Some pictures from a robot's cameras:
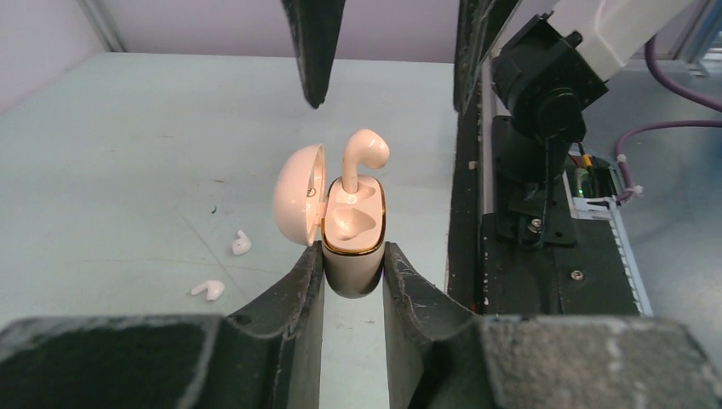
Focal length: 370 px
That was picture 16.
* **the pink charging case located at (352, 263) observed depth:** 12.1 cm
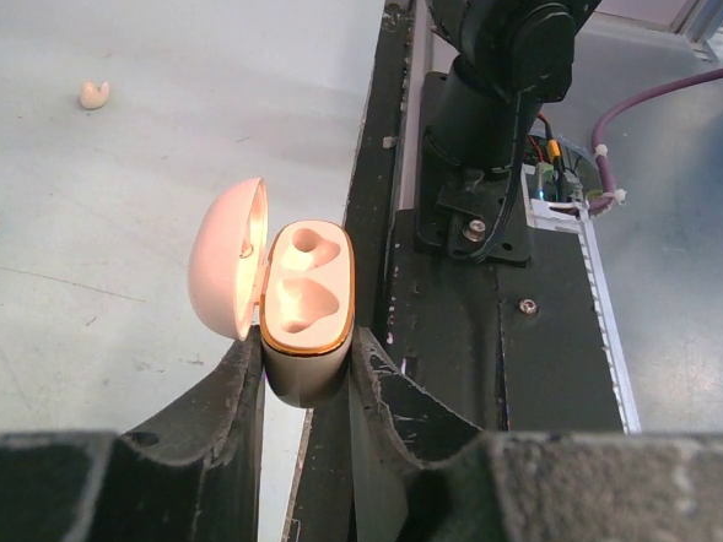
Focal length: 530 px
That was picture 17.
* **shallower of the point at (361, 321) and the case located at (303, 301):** the case located at (303, 301)
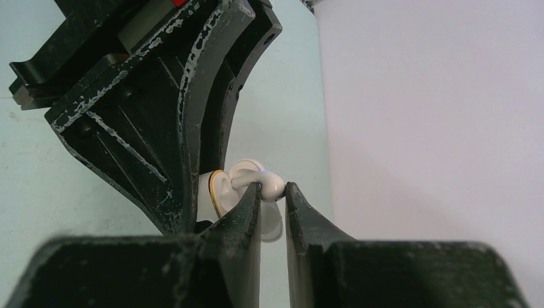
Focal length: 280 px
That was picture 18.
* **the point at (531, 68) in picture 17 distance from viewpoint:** 27.6 cm
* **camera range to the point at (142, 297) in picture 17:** 26.7 cm
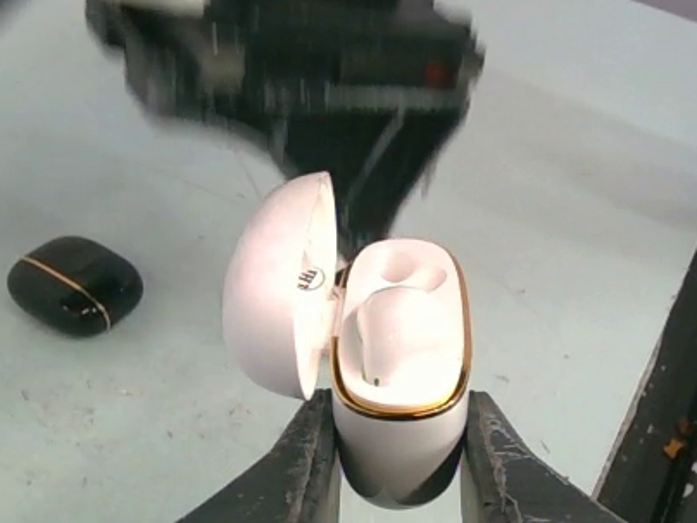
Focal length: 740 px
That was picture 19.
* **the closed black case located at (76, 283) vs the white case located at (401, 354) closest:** the white case
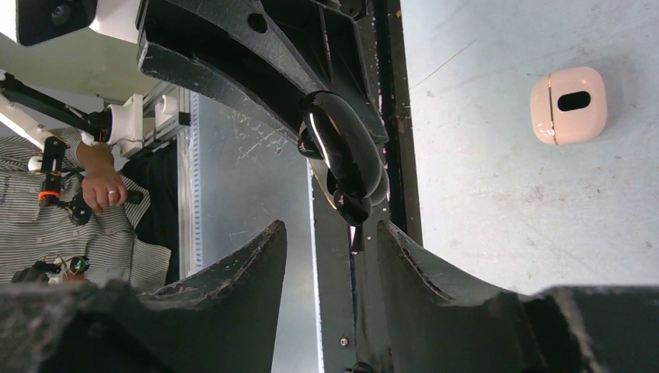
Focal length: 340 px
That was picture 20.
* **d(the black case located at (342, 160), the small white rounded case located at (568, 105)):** 19.6 cm
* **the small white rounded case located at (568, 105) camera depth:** 23.1 cm
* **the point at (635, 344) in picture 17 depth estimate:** 30.0 cm
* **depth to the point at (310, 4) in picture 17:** 51.5 cm
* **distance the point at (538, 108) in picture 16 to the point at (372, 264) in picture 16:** 24.6 cm
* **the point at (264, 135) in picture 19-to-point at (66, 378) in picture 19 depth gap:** 10.7 cm
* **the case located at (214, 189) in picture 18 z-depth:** 13.9 cm
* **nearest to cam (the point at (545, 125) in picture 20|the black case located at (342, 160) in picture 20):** the black case located at (342, 160) in picture 20
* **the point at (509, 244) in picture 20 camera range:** 27.8 cm
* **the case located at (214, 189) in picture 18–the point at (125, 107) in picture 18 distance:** 5.5 cm
